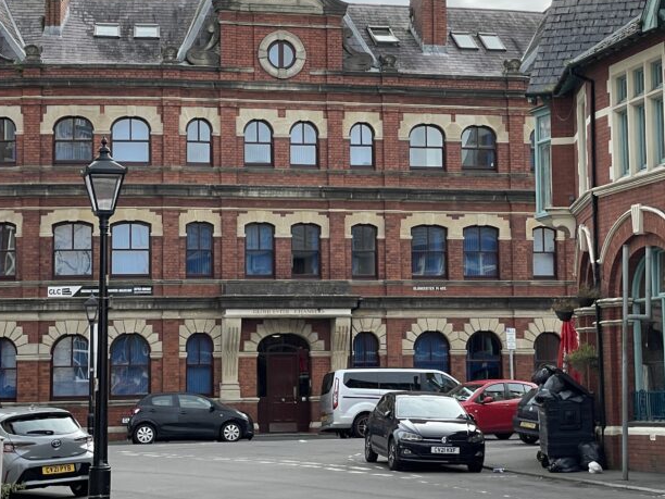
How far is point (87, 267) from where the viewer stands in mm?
48743

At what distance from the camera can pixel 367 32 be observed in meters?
52.9

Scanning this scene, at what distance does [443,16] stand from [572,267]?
10.0 m

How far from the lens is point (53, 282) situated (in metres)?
48.3

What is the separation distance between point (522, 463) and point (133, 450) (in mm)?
11262

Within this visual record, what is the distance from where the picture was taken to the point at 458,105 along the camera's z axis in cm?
5086

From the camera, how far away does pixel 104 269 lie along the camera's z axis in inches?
657

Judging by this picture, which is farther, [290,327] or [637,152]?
[290,327]

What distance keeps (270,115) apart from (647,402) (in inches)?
944

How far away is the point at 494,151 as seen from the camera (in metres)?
51.2

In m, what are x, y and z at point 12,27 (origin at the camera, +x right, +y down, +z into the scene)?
(-10.66, -7.39, 50.55)

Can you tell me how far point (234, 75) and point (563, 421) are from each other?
2339 cm

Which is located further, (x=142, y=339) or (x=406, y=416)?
(x=142, y=339)

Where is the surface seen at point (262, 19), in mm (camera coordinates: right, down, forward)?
(-2295, -7536, 49338)

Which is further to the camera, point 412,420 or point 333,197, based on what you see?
point 333,197

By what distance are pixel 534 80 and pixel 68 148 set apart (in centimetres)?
2097

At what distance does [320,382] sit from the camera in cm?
4864

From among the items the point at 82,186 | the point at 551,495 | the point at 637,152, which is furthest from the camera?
the point at 82,186

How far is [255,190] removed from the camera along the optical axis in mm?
49209

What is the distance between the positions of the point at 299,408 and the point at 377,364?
2.96 meters

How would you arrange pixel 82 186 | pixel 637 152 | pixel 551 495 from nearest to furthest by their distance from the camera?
1. pixel 551 495
2. pixel 637 152
3. pixel 82 186

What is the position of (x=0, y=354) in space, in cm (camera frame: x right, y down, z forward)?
(-1041, 330, 4803)

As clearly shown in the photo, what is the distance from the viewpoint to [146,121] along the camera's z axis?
48784 mm
